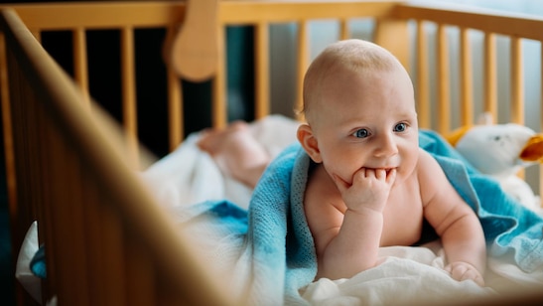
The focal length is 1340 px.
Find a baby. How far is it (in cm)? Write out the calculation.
Position in the image: (374, 167)
Opposite edges: (323, 52), (454, 278)
Apparent size = √((454 - 323)² + (278 - 52)²) = 261 px
Actual size ≈ 31.4 cm
Distance from the camera = focal length × actual size / apparent size = 1340 × 31.4 / 261 = 161.2 cm
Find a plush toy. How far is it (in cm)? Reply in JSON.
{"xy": [507, 154], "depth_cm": 201.0}
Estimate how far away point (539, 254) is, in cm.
170.0
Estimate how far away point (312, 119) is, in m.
1.634
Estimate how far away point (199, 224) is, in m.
1.806
